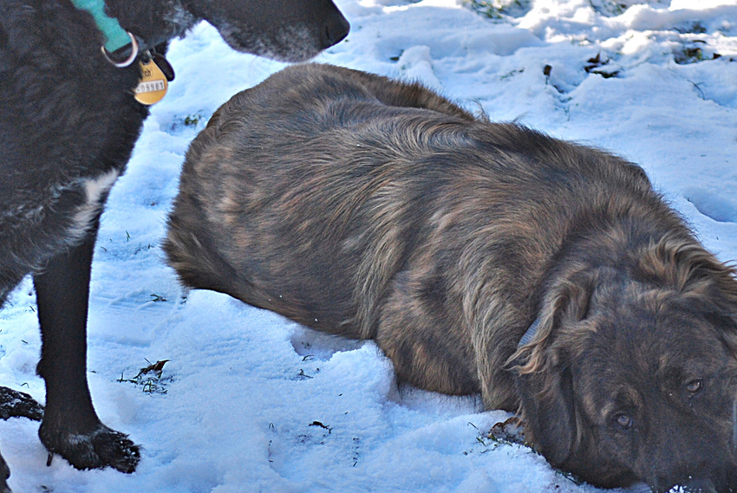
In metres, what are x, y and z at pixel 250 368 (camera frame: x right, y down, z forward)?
(-0.41, 0.43, 3.74)

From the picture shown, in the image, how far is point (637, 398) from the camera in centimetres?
316

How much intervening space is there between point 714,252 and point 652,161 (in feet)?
2.31

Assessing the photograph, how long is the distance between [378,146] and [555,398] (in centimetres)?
137

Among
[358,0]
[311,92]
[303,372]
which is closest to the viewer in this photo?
[303,372]

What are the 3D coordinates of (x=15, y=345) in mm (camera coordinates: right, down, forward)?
(-1267, 358, 3759)

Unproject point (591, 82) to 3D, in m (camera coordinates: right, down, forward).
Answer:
(1.13, -0.84, 5.62)

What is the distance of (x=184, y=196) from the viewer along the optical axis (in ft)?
15.0

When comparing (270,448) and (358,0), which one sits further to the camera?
(358,0)

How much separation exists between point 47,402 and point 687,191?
3.01 meters

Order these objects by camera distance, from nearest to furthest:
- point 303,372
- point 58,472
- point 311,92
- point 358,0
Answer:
point 58,472 → point 303,372 → point 311,92 → point 358,0

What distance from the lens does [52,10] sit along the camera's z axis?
2.57 meters

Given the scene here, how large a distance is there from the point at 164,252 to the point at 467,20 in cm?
254

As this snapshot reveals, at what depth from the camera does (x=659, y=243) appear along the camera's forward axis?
3482 mm

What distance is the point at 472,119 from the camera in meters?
4.70

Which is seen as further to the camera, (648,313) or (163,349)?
(163,349)

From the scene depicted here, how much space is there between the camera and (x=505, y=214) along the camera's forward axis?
3.74m

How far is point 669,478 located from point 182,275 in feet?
6.87

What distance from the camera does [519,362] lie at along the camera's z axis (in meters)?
3.45

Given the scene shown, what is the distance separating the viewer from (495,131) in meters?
4.12

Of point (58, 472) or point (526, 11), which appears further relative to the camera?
point (526, 11)

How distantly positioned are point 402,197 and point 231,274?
772mm

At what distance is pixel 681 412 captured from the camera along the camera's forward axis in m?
3.13
